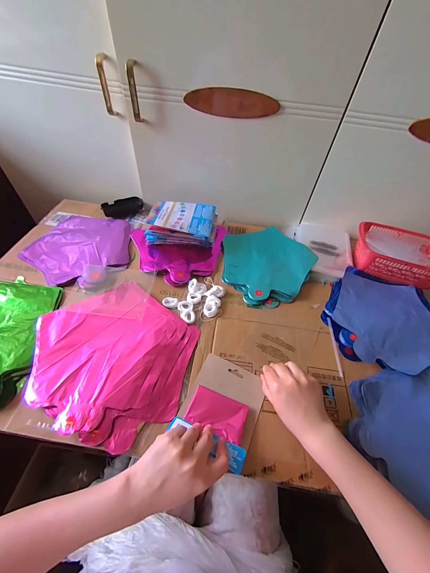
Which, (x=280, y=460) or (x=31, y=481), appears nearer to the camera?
(x=280, y=460)

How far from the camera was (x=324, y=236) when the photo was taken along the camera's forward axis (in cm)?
66.4

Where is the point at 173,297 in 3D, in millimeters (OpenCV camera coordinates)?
(-89, 23, 514)

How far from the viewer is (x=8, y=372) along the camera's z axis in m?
0.39

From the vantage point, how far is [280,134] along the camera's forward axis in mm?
635

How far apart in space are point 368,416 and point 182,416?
11.72 inches

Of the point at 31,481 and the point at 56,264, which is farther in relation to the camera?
the point at 31,481

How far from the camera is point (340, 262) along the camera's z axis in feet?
2.01

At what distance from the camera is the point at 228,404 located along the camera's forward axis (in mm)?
380

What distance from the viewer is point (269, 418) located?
0.38m

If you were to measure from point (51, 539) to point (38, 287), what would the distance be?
0.41 m

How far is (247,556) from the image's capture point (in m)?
0.38

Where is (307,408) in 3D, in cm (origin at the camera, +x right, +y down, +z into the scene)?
(12.9, 17.0, 33.3)

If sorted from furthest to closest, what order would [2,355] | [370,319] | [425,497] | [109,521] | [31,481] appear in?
[31,481] > [370,319] > [2,355] > [425,497] > [109,521]

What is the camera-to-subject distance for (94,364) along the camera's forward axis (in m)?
0.40

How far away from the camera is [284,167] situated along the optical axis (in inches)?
26.59

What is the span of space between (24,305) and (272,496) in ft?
1.93

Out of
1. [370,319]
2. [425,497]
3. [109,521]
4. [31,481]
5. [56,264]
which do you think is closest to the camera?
[109,521]

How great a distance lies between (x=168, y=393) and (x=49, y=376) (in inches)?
7.56

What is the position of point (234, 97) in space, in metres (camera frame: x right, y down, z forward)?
(0.041, -0.393, 0.499)

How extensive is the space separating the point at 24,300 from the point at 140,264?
0.764ft

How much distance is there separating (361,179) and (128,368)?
66.0 cm
